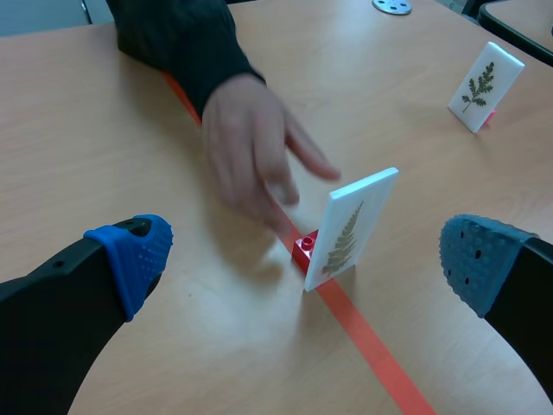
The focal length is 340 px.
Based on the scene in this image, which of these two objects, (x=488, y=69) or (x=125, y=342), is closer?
(x=125, y=342)

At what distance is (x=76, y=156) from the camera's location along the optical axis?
1.078 ft

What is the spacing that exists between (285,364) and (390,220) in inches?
6.62

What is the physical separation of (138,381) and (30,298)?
194mm

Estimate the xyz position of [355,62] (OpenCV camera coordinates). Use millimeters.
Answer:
(112, -222, 496)

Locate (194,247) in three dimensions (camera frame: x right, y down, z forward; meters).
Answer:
(-0.071, 0.028, 0.287)

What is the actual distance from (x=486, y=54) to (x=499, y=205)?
0.609 ft

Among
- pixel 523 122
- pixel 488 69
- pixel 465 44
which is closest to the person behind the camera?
pixel 488 69

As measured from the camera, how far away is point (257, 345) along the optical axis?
248 millimetres

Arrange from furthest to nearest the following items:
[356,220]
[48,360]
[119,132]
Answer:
[119,132]
[356,220]
[48,360]

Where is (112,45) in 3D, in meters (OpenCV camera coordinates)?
(-0.220, -0.223, 0.444)

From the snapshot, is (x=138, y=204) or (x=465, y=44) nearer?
(x=138, y=204)

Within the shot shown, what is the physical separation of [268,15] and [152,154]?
350 millimetres

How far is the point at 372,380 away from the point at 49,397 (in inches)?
8.79

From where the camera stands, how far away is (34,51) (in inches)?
16.47

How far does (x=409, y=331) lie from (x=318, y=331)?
0.073 metres

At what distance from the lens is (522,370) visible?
0.846 ft

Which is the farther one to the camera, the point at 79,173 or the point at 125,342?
the point at 79,173

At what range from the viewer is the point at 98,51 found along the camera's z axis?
433 mm

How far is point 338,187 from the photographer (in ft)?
1.137

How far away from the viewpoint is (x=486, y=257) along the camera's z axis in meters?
0.089

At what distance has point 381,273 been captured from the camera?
29.2 centimetres

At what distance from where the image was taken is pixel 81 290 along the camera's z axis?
7.6 cm
